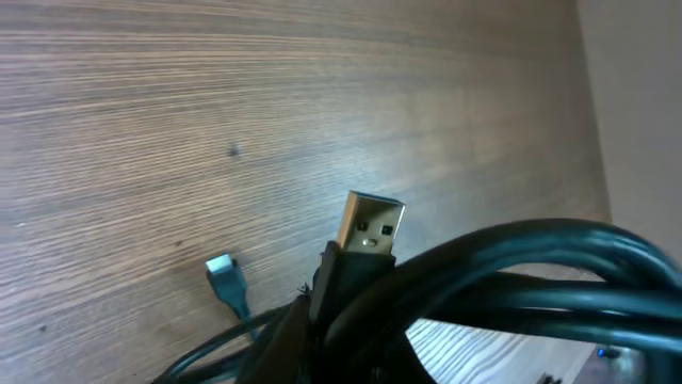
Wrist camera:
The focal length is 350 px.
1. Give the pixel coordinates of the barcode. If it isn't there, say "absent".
absent
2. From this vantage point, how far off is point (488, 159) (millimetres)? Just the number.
457
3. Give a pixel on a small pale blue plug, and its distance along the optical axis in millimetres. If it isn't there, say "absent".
(220, 267), 239 millimeters
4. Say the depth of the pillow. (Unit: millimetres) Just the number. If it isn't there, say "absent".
absent
